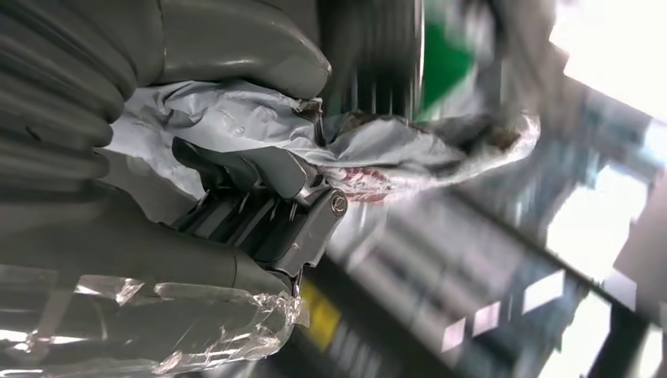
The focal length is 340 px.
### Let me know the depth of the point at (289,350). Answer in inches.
About 15.6 in

